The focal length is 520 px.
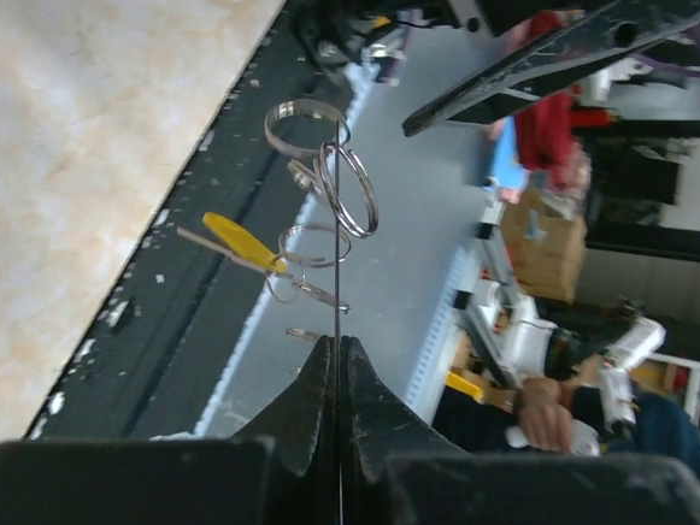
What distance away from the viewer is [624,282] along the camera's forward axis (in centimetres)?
399.7

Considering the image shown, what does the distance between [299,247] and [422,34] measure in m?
0.302

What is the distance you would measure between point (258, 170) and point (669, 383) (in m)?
3.761

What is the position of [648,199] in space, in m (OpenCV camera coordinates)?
(2.526, -0.534, 4.440)

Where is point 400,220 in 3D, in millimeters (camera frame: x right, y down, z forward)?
(58, -48, 607)

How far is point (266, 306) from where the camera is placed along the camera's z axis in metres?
0.429

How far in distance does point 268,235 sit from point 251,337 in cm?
8.4

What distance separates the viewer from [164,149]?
0.328 meters

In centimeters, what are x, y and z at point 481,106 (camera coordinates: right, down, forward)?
(5.5, -6.6, 22.1)

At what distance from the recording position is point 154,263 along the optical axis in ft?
1.093

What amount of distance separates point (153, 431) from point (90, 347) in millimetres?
80

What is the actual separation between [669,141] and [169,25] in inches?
200.14

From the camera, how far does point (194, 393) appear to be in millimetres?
375

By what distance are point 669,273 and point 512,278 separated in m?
3.622

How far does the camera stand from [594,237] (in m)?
4.289

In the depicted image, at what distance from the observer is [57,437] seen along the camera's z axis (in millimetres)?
293

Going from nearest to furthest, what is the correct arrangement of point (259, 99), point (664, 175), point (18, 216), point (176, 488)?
point (176, 488), point (18, 216), point (259, 99), point (664, 175)

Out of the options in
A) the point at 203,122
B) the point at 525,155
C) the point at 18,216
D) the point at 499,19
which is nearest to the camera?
the point at 499,19

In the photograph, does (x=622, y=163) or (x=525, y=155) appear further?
(x=622, y=163)

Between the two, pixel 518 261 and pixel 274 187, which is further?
pixel 518 261

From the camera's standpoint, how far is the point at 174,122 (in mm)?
330

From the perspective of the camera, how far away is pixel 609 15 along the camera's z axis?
0.177 m

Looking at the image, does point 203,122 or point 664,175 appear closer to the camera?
point 203,122
